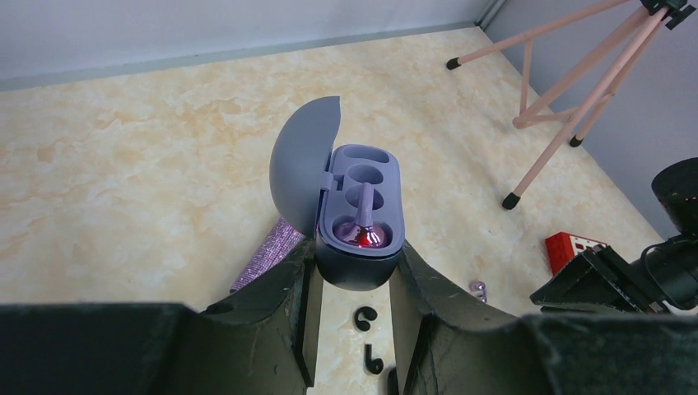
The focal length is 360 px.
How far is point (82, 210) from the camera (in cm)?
35.3
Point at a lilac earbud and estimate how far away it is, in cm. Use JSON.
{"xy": [357, 232], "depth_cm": 10.8}
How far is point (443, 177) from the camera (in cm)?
55.2
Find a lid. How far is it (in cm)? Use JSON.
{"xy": [301, 152], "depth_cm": 11.1}
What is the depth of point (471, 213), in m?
0.537
